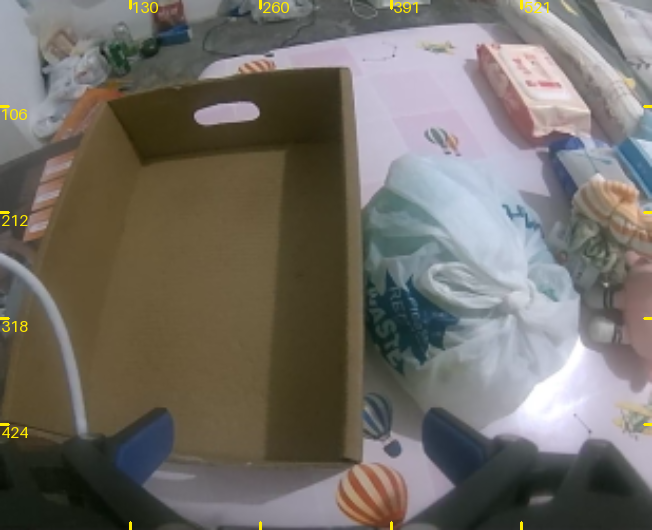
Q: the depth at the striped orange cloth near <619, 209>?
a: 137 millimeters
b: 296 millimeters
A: b
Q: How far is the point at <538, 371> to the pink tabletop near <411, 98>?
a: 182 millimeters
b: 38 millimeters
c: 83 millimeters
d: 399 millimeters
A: d
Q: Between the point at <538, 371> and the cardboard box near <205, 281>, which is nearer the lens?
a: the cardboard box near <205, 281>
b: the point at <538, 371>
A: b
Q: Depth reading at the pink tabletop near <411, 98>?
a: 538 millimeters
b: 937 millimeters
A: a
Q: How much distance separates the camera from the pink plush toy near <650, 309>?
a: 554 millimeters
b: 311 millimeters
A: b
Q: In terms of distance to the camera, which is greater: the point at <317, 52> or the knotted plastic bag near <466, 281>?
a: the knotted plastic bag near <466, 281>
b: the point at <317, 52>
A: b
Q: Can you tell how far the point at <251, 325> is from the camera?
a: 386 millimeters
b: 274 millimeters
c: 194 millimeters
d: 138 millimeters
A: a
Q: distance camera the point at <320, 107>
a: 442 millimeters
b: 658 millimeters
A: a
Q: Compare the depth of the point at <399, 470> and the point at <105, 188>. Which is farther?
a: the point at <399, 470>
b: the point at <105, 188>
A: b
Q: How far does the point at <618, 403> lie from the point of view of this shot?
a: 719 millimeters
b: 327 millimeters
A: b
